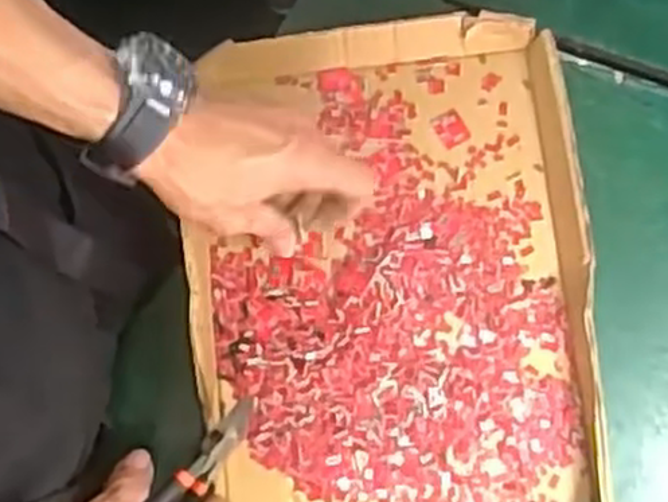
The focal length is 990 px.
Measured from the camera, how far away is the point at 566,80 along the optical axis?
63.8cm

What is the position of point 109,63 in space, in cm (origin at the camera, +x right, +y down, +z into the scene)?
(-11.0, -9.1, 48.4)

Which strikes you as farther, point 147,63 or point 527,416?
point 527,416

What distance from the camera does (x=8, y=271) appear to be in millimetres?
425

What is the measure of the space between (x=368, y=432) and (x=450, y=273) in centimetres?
10.9

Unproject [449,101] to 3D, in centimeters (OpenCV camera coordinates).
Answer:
(7.5, -9.7, 63.6)

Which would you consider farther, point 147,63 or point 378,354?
point 378,354

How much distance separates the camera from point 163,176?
50.8 cm

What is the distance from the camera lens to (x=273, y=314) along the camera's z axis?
0.619m

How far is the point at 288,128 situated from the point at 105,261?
154mm

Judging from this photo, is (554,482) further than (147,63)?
Yes

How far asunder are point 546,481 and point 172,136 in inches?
11.77

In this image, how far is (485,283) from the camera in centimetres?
61.5

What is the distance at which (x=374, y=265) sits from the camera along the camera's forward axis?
0.618 metres

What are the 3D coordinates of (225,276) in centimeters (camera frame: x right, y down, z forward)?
(-6.8, 1.6, 62.5)

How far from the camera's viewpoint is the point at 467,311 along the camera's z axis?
2.006ft

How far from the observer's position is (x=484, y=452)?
0.596 metres

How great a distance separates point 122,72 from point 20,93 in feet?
0.163

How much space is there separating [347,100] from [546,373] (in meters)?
0.214

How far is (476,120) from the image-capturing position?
633mm

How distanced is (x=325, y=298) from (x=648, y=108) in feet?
0.791
